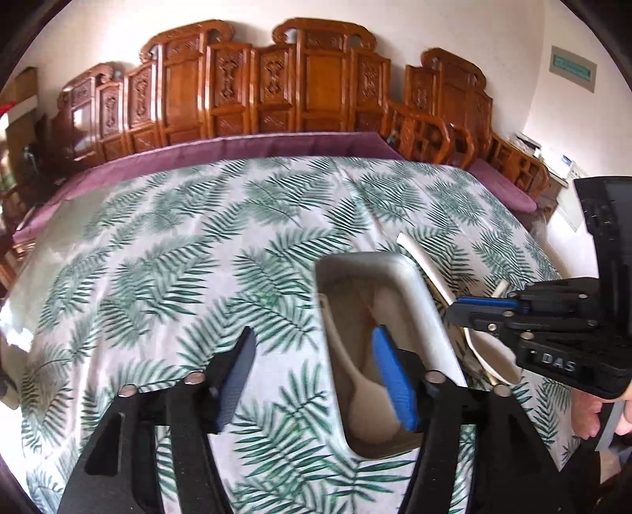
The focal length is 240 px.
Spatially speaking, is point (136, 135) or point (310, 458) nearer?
point (310, 458)

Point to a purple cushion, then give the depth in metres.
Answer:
[277, 146], 0.876 metres

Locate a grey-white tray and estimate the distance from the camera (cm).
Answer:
[427,301], 23.7 cm

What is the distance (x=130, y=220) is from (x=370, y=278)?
1.478 feet

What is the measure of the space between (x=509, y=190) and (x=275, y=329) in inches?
49.50

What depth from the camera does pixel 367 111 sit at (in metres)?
1.029

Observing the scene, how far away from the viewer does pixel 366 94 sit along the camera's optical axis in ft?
3.209

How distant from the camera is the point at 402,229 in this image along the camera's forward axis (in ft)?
1.294

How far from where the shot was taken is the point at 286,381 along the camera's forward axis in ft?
0.720

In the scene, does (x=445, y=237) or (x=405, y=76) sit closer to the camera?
(x=445, y=237)

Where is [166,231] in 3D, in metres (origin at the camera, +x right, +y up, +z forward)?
(-0.252, 0.064, 0.351)

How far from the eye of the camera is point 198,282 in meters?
0.290

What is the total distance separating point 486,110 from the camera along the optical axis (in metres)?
1.027

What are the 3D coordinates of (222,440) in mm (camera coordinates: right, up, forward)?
(-86, -158, 171)

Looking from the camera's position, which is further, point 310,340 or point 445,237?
point 445,237

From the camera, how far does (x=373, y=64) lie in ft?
2.874

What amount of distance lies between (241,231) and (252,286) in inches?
4.27

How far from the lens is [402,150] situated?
93.8 centimetres

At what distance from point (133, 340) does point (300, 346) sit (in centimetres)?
20.3
